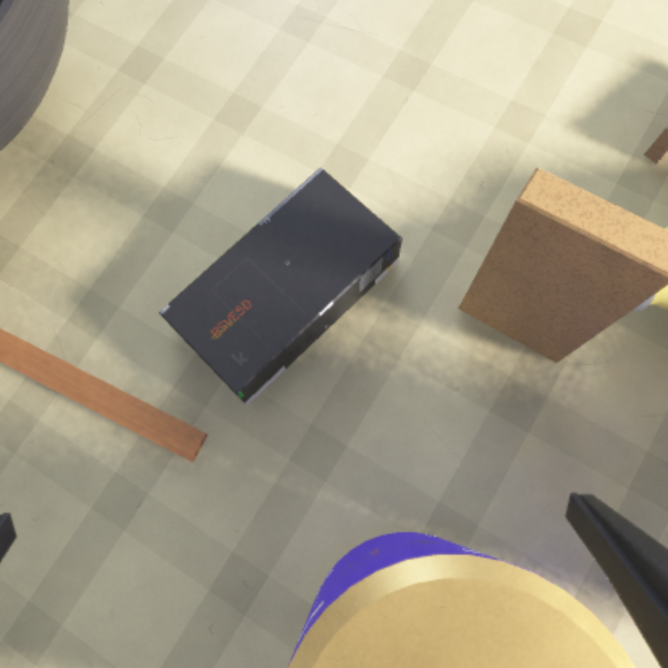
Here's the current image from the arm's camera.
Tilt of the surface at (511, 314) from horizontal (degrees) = 90
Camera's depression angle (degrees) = 72
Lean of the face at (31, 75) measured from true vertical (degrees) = 17
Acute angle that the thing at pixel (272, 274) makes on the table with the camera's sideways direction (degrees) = 45
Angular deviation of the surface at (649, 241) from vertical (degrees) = 90
